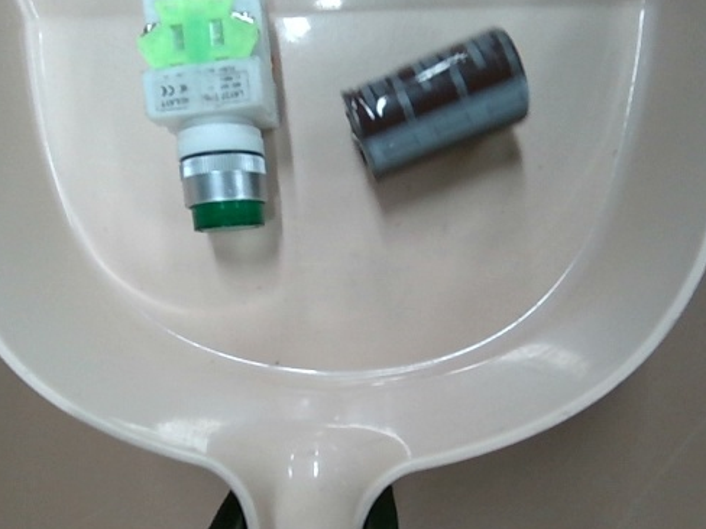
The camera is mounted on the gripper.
Q: Horizontal direction for moving the cylinder to the dustpan? (left/right)
Answer in JSON.
A: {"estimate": "left"}
Q: Please say whether the block at (207, 101) appears left or right of the cylinder in the photo. Answer in JSON.
A: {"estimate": "left"}
Q: Is the cylinder thinner than 10 millimetres in width? Answer in JSON.
A: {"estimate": false}
